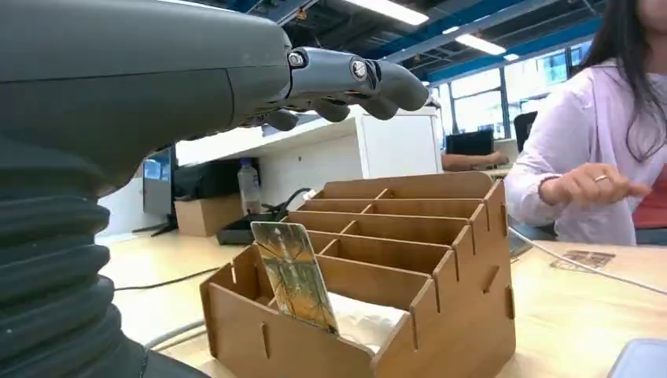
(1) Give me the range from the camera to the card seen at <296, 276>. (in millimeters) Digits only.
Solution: 177
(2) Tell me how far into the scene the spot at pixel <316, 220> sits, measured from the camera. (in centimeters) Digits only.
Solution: 29.2
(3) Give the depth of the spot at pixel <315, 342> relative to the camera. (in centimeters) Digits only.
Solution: 17.5
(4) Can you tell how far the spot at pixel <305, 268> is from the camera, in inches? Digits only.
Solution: 6.7
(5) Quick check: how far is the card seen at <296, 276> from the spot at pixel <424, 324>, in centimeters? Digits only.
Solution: 6.8
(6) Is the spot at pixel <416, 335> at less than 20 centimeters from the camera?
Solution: Yes
